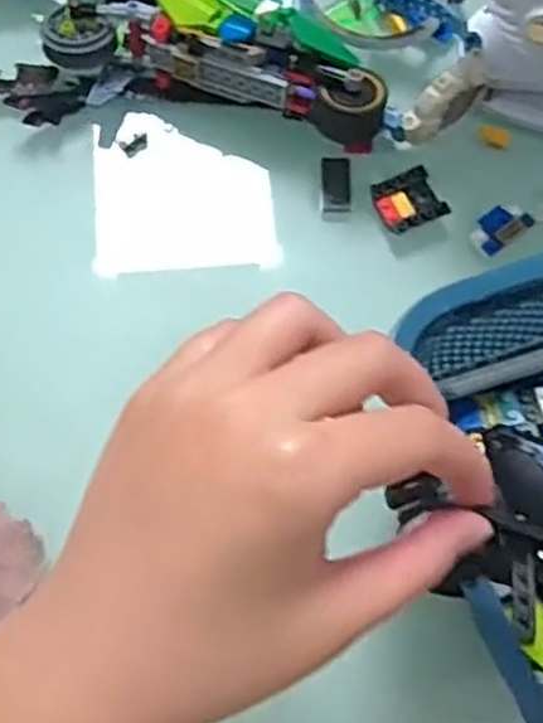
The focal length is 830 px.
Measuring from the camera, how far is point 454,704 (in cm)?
38.0

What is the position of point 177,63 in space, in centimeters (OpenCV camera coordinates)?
(-5.0, -15.7, 42.4)

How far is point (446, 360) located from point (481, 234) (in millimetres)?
124

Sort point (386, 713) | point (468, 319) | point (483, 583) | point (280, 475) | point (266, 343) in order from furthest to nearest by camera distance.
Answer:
point (386, 713)
point (468, 319)
point (483, 583)
point (266, 343)
point (280, 475)

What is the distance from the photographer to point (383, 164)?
1.457 ft

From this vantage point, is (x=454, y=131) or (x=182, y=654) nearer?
(x=182, y=654)

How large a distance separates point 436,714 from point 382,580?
0.191 m

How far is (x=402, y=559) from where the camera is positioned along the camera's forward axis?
0.223 metres

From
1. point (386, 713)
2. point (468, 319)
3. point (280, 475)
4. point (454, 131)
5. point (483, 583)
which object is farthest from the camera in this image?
point (454, 131)

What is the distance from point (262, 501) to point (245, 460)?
1.0 centimetres

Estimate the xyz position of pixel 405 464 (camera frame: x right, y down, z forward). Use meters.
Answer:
(0.031, 0.024, 0.203)

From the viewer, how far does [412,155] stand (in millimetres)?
446

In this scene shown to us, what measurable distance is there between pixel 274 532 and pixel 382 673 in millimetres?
222

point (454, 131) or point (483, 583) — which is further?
point (454, 131)

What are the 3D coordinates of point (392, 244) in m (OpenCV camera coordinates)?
(0.063, -0.062, 0.442)

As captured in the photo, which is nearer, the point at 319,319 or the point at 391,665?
the point at 319,319

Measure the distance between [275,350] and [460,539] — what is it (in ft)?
0.227

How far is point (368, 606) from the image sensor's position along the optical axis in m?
0.214

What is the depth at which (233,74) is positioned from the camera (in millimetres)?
419

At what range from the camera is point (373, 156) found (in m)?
0.444

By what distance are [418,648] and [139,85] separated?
1.030ft

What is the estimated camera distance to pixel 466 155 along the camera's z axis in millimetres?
450

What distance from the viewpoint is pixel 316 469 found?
0.189 m
